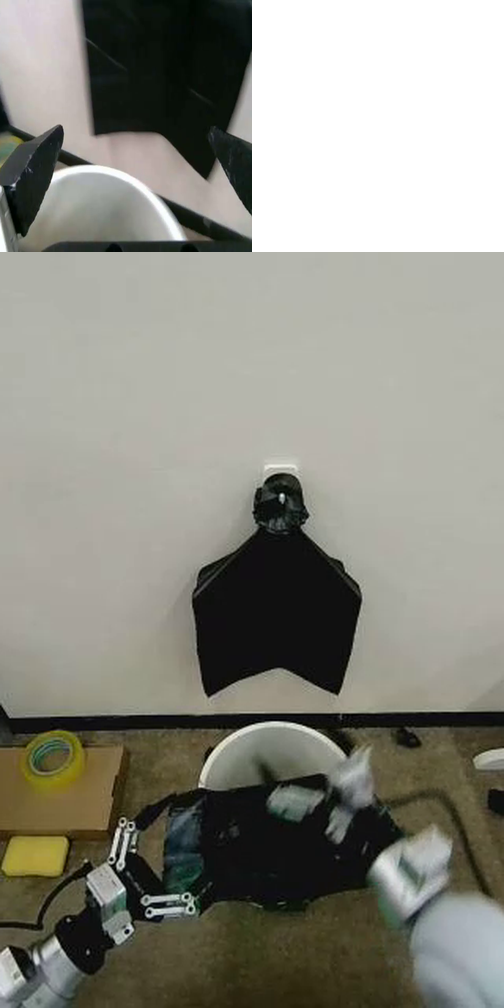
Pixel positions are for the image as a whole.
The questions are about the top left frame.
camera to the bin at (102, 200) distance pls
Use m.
About 0.277m
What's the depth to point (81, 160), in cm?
About 59.4cm
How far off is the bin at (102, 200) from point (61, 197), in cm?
About 6.7cm
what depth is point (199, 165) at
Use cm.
About 34.5cm
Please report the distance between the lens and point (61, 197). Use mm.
About 269mm
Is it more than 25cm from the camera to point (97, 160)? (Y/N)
Y
